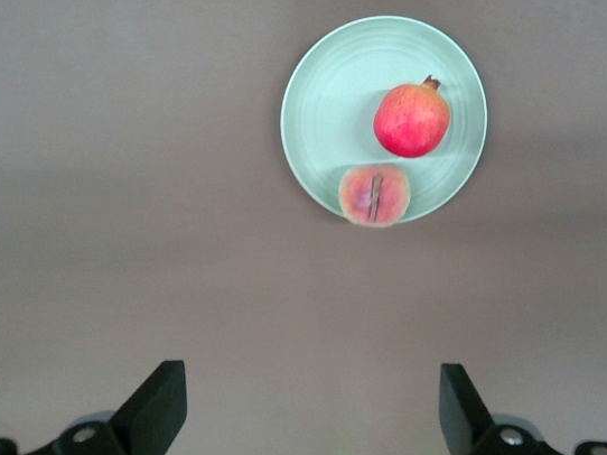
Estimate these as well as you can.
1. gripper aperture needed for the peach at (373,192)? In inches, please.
2.9
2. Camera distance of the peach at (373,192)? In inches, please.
17.5
